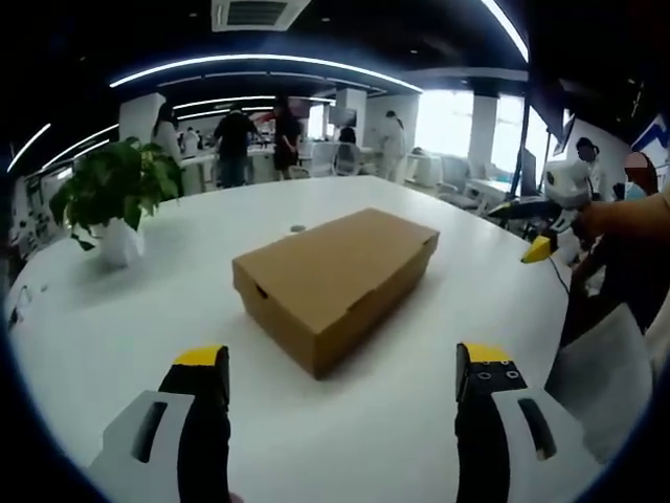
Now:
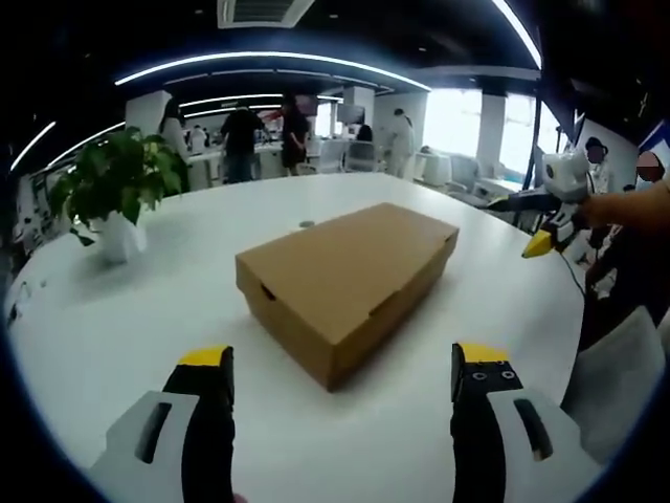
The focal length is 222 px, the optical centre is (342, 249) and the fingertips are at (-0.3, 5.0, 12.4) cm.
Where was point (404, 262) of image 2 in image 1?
[385, 263]
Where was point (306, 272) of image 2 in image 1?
[295, 274]
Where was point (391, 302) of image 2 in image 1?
[367, 299]
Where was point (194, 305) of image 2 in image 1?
[193, 306]
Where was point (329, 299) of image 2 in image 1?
[314, 297]
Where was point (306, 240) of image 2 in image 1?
[297, 245]
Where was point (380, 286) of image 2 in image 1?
[359, 285]
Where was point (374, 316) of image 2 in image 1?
[352, 311]
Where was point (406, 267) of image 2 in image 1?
[386, 268]
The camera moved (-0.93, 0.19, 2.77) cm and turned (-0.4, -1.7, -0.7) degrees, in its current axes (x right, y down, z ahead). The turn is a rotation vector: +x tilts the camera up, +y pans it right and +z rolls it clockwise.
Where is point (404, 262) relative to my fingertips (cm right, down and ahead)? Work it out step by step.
Same point in image 1: (385, 263)
Lens distortion: too large to triangulate
Estimated depth ≈ 23.4 cm
Right of the camera ≈ 6.7 cm
Down from the camera ≈ 1.4 cm
Offset = (right, down, depth) − fingertips = (6.7, 1.4, 23.4) − (-0.3, 5.0, 12.4) = (7.0, -3.6, 11.0) cm
Between the fingers? no
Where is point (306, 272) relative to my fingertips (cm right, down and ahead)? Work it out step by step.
Same point in image 1: (295, 274)
Lens distortion: small
Without the rotation = (295, 274) rotated by (0.4, 1.7, 0.7) degrees = (302, 272)
Parallax in x = 302 − 306 = -4 px, too small to triangulate
Estimated depth ≈ 20.8 cm
Right of the camera = (x − centre x) × depth / focal length = (306 − 342) × 20.8 / 222 = -3.4 cm
Down from the camera = (y − centre y) × depth / focal length = (272 − 249) × 20.8 / 222 = 2.2 cm
Offset = (right, down, depth) − fingertips = (-3.4, 2.2, 20.8) − (-0.3, 5.0, 12.4) = (-3.1, -2.8, 8.4) cm
Between the fingers? no
